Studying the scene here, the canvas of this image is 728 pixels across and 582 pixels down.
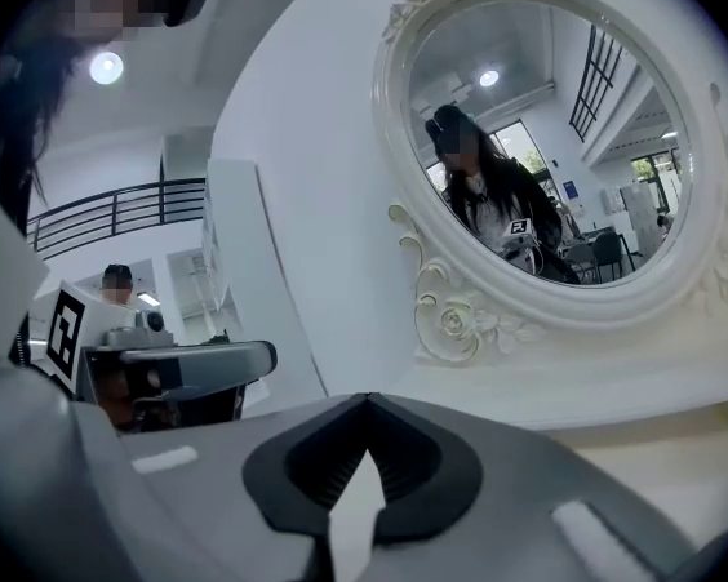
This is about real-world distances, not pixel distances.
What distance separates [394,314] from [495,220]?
0.300 m

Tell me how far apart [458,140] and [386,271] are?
0.991ft

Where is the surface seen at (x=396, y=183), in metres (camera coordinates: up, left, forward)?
(0.185, -0.056, 0.310)

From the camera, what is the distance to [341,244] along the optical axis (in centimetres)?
54.5

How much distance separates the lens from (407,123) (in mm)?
283

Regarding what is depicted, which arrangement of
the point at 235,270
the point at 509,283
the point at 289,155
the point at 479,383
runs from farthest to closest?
the point at 235,270 > the point at 289,155 > the point at 479,383 > the point at 509,283

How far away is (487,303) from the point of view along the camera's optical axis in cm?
26.6

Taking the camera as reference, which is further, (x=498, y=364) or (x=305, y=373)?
(x=305, y=373)

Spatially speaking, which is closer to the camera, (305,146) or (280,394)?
(305,146)

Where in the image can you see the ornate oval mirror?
[549, 136]

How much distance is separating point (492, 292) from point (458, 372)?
6.35 inches

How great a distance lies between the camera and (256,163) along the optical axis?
0.866 meters

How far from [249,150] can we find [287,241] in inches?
28.54

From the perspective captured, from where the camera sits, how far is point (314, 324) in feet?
2.558

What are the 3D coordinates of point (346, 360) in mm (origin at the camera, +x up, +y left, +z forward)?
(-251, 63, 675)

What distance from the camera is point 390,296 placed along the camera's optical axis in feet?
1.527

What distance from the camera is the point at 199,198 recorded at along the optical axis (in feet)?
7.735

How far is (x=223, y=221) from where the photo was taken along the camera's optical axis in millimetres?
729
